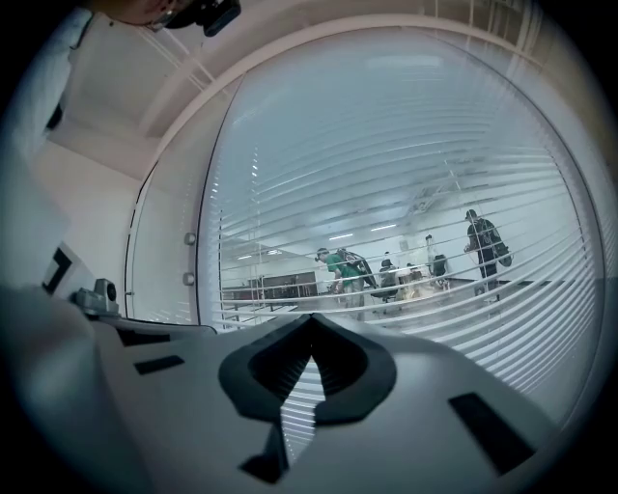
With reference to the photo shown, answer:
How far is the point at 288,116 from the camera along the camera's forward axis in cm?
29.3

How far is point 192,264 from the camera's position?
0.30 meters

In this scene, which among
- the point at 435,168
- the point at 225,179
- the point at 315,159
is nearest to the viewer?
the point at 435,168

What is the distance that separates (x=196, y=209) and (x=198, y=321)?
28.8 cm

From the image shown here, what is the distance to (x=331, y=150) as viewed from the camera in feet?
0.75

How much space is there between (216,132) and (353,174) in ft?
1.82

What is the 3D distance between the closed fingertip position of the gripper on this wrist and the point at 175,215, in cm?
49.5

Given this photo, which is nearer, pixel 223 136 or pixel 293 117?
pixel 293 117

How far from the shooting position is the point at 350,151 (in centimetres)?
21.4

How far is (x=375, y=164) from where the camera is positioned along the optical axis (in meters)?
0.20

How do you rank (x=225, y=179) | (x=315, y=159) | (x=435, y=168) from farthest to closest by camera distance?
(x=225, y=179) → (x=315, y=159) → (x=435, y=168)

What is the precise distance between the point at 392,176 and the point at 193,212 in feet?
1.53

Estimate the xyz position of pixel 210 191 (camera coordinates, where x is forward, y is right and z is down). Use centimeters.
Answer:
(33.9, -26.7, -14.3)

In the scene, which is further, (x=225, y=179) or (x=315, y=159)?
(x=225, y=179)

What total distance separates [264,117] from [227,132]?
0.16m

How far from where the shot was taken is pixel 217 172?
347 millimetres

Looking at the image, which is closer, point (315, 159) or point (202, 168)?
point (315, 159)

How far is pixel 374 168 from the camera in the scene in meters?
0.20

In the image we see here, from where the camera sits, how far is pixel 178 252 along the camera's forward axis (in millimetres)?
319

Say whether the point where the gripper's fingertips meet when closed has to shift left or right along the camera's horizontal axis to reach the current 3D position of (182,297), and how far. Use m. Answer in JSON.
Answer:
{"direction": "left", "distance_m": 0.321}

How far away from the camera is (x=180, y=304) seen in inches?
11.40

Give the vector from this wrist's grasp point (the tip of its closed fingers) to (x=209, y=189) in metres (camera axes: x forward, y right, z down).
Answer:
(0.237, -0.271, -0.205)

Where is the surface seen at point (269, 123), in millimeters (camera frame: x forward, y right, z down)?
(313, -105, -321)

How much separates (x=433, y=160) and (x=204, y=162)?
0.59 meters

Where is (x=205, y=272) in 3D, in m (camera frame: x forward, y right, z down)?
(0.290, -0.239, 0.065)

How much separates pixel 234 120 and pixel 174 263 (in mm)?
528
